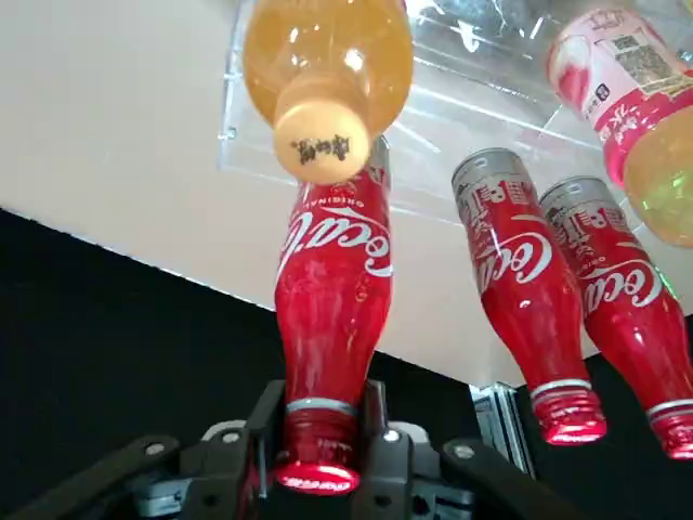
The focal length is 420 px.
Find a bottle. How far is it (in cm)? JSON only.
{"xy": [328, 64], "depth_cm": 12.8}
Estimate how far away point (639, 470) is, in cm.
68.3
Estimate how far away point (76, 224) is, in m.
0.556
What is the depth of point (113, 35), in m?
0.376
